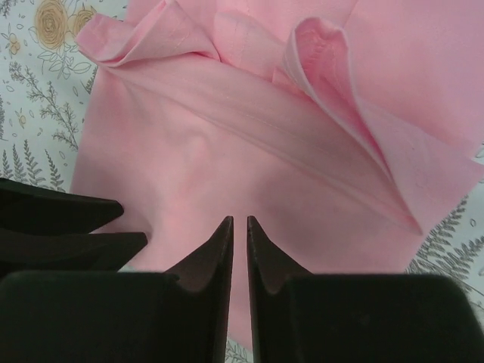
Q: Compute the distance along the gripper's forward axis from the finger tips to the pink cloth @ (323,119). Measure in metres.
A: 0.040 metres.
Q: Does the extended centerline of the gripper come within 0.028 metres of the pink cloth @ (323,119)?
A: No.
